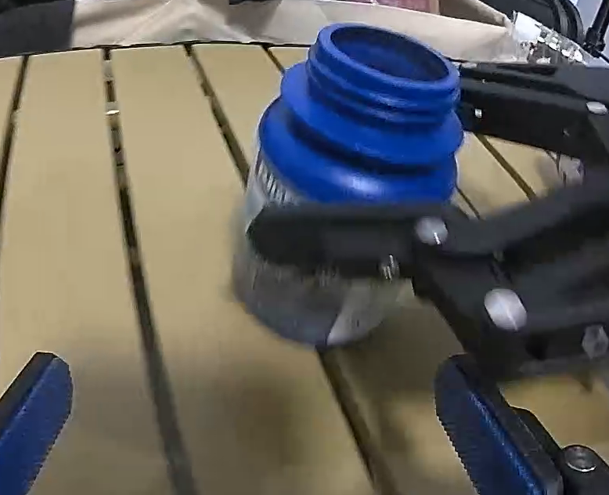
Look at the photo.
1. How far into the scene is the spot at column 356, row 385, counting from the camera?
Looking through the camera, the spot at column 356, row 385 is about 6.5 in away.
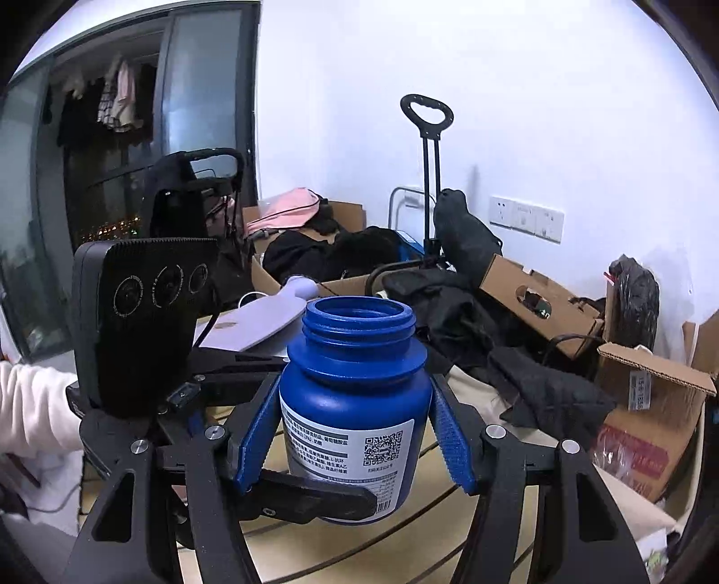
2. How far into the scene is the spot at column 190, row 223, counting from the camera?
Looking through the camera, the spot at column 190, row 223 is about 38.1 in away.
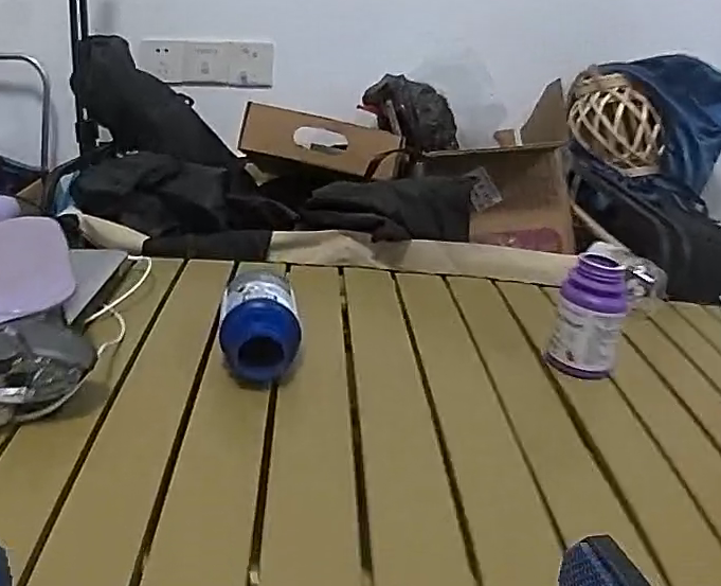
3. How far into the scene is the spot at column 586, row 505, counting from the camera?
Looking through the camera, the spot at column 586, row 505 is about 15.3 in away.
